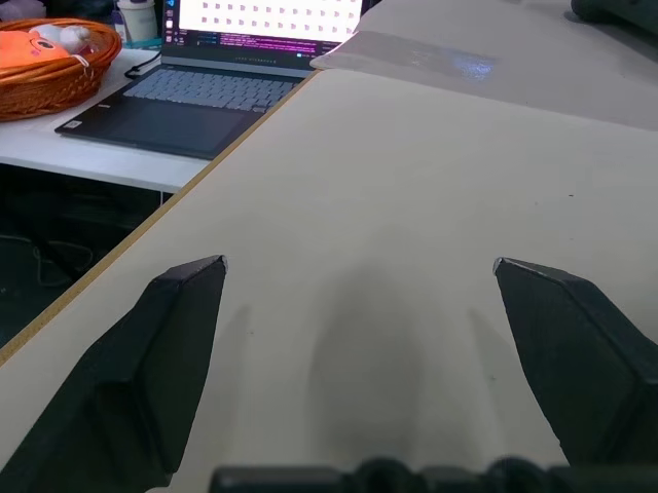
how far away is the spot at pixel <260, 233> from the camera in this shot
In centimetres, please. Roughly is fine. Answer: Around 16 centimetres.
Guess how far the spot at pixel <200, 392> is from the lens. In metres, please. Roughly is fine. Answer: Around 0.09 metres.
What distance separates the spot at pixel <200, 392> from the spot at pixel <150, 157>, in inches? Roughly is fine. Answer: Around 16 inches.
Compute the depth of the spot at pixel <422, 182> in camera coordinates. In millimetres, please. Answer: Around 191 millimetres.
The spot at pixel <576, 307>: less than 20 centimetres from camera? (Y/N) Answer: Y.
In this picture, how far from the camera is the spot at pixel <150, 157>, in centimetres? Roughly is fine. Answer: Around 44 centimetres.
